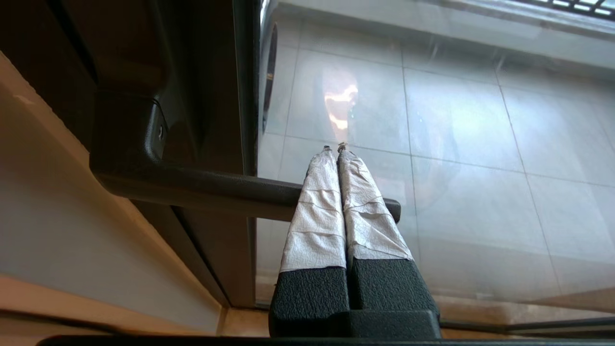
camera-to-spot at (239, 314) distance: 112.1 centimetres
